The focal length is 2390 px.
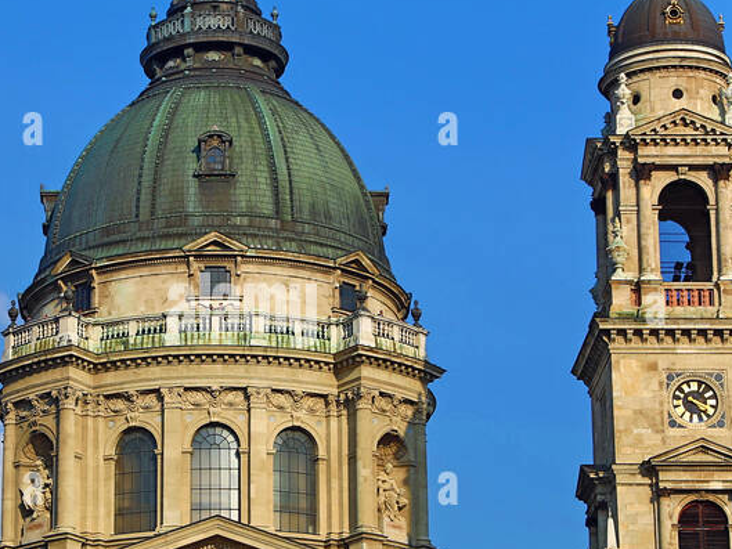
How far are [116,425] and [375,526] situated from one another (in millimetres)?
8866

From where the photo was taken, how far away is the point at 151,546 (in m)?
63.6

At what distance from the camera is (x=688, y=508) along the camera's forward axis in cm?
6722

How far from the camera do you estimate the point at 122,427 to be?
75.7 m

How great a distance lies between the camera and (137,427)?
75589mm

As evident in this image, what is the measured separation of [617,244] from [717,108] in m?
5.21

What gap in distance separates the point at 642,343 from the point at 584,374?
4.23 meters

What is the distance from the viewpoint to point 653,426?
67575mm

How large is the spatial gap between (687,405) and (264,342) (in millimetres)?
14988

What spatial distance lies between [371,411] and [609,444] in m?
10.1

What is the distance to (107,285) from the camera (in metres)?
79.3

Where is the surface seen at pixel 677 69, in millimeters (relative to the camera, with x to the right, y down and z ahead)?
(9158, -6021, 71446)

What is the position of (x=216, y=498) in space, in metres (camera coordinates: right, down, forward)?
(-4.65, 6.98, 74.26)

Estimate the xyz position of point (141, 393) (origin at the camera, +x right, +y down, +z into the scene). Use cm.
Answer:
(-710, 377, 7558)

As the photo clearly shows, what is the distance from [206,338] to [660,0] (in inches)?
693

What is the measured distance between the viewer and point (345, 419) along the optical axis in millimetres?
76441

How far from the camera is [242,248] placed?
258 feet

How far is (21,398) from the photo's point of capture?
252 ft
